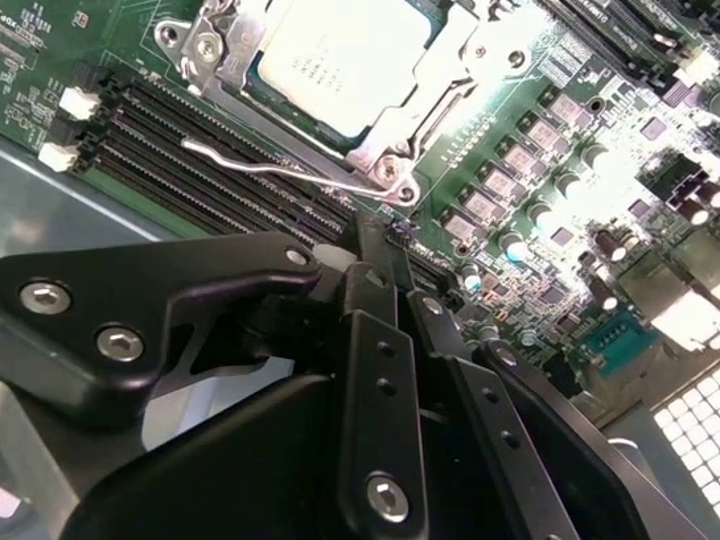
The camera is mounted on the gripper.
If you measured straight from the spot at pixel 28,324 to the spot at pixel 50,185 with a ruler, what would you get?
About 13.5 cm
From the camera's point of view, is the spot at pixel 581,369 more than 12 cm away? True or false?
True
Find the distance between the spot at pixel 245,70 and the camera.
About 16.1 cm
